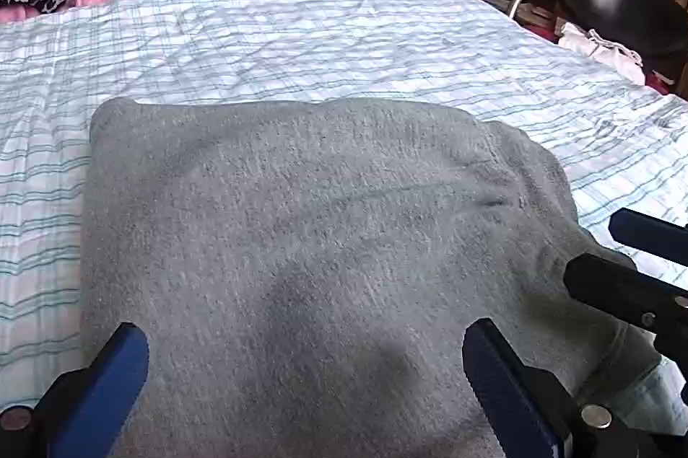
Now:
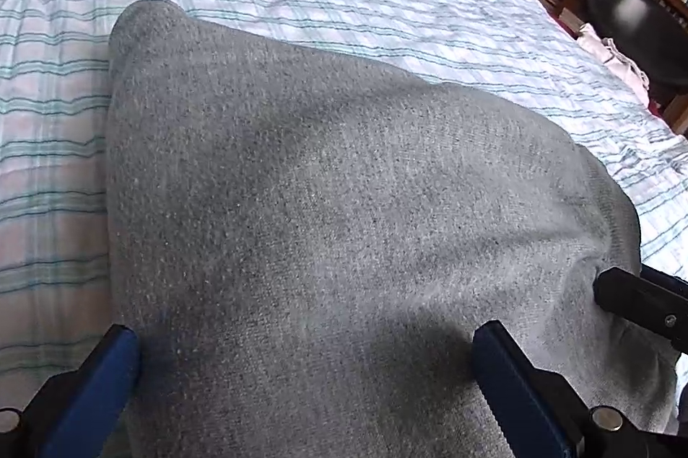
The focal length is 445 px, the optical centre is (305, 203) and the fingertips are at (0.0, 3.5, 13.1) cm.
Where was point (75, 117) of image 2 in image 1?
[73, 199]
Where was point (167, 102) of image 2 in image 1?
[108, 165]
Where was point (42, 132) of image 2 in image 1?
[49, 212]
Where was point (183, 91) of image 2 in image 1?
[125, 156]
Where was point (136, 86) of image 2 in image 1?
[93, 161]
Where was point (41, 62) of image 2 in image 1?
[46, 165]
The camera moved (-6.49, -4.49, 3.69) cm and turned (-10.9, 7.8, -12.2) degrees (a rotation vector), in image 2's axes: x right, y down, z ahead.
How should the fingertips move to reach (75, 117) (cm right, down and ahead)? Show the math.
In image 1: (73, 199)
Lens distortion: too large to triangulate
Depth by eye ≈ 20.4 cm
Right of the camera ≈ -11.8 cm
Down from the camera ≈ -4.4 cm
From the fingertips = (right, down, depth) - fingertips = (-11.8, -4.4, 20.4) - (0.0, 3.5, 13.1) = (-11.8, -7.9, 7.3) cm
If I closed now, would that point be between the fingertips? no
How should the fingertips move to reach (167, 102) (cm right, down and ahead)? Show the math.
In image 1: (108, 165)
Lens distortion: too large to triangulate
Depth by eye ≈ 15.0 cm
Right of the camera ≈ -4.9 cm
Down from the camera ≈ -3.6 cm
From the fingertips = (right, down, depth) - fingertips = (-4.9, -3.6, 15.0) - (0.0, 3.5, 13.1) = (-4.9, -7.1, 1.9) cm
If I closed now, would that point be between the fingertips? no
